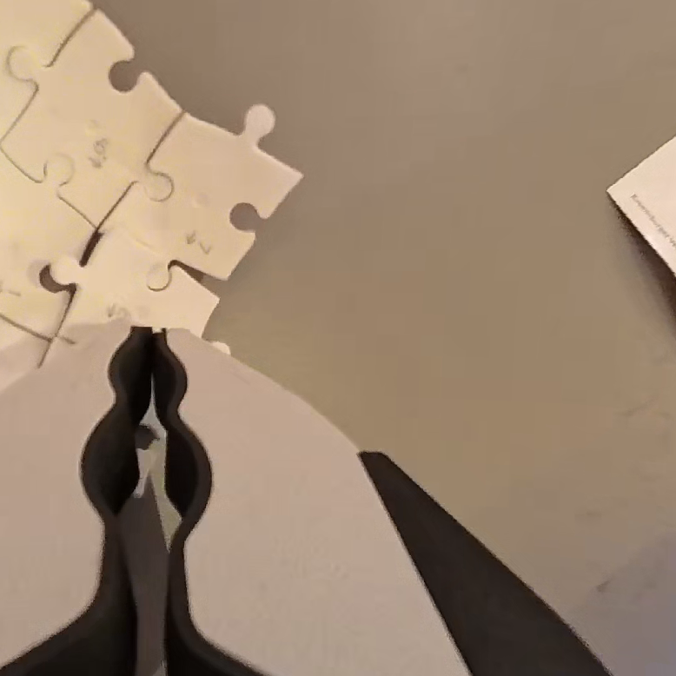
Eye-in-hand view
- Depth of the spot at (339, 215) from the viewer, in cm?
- It's 17.1 cm away.
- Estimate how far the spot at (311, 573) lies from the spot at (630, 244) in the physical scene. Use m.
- Best guess: 0.170 m.
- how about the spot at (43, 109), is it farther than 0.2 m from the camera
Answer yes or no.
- No
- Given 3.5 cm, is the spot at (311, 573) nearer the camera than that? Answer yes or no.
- No
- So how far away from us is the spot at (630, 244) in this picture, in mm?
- Looks like 221 mm.
